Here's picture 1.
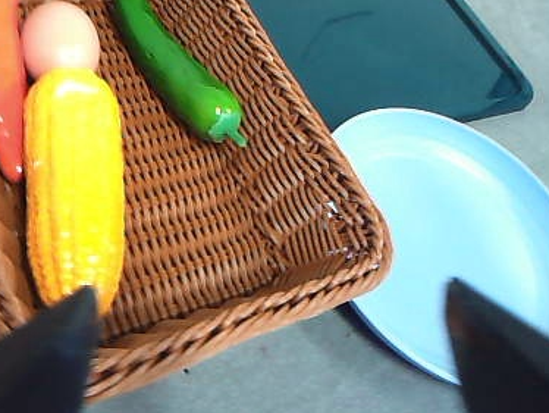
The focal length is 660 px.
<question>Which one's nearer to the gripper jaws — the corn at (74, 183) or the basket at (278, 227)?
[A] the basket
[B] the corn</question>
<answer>B</answer>
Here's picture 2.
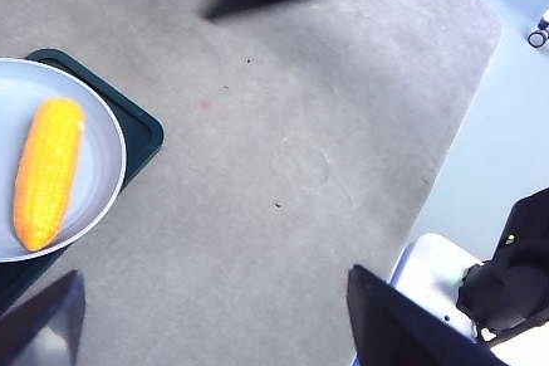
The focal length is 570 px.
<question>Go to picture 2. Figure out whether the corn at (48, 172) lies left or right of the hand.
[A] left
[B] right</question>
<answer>A</answer>
